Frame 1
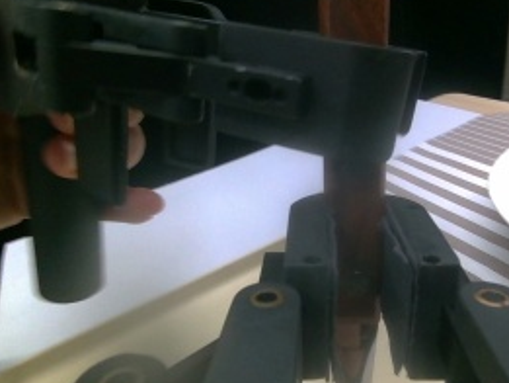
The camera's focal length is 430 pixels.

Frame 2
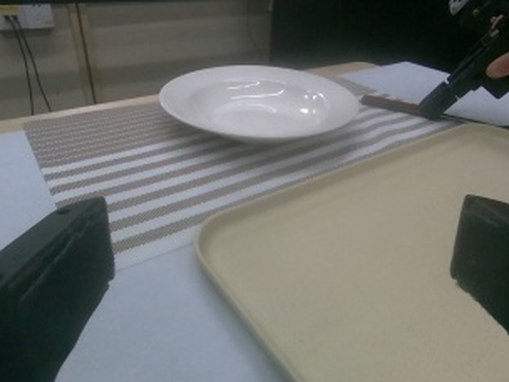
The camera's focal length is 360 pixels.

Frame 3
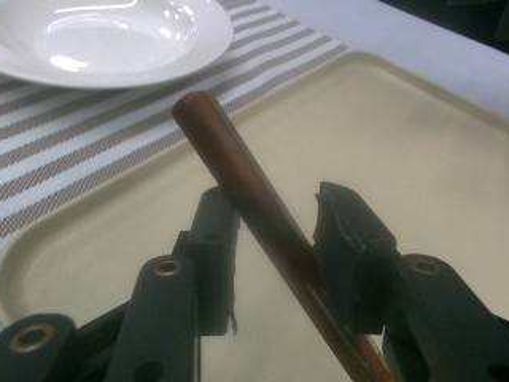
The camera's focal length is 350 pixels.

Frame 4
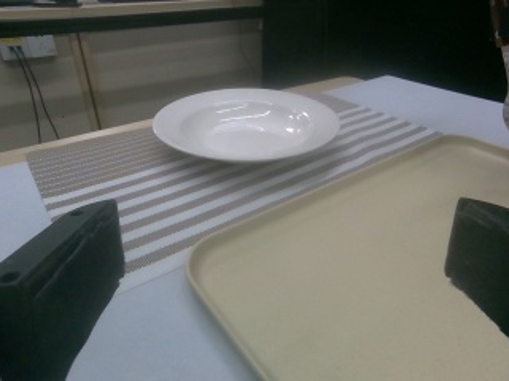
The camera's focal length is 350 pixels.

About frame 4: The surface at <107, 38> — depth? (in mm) Roughly 1350 millimeters from the viewpoint.
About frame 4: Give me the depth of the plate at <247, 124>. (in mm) Around 452 millimeters.
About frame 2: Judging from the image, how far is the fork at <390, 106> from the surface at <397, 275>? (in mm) Straight line: 316 millimeters.
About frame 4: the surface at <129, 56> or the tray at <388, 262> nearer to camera The tray at <388, 262> is nearer.
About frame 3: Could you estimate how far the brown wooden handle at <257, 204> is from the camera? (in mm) Estimated at 87 millimeters.
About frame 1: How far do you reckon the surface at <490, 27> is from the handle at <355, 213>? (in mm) Just about 1297 millimeters.
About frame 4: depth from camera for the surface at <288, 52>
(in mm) Around 1537 millimeters.
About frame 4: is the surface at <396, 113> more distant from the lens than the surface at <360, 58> No.
